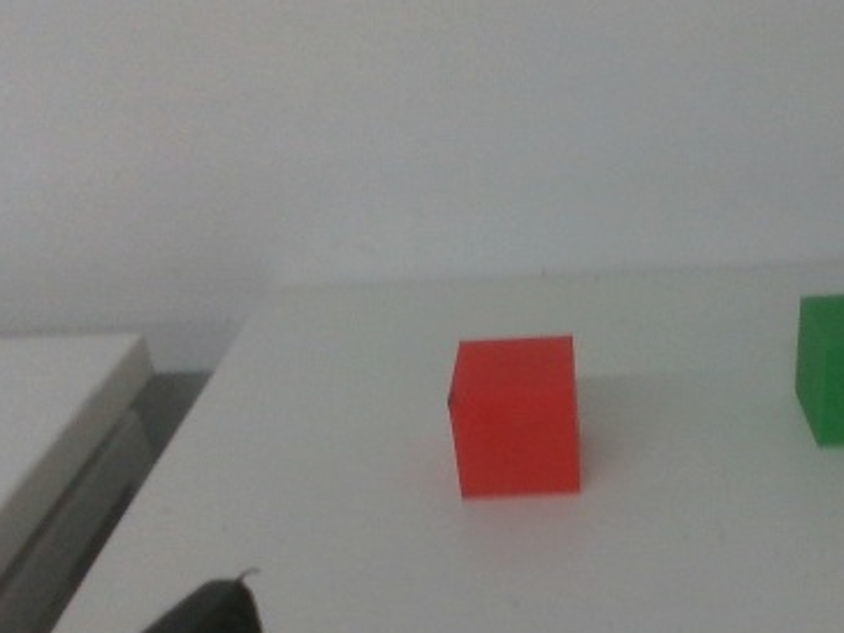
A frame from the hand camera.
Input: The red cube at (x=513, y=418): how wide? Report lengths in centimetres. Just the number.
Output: 5.2
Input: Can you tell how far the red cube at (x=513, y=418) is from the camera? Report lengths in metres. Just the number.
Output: 0.425
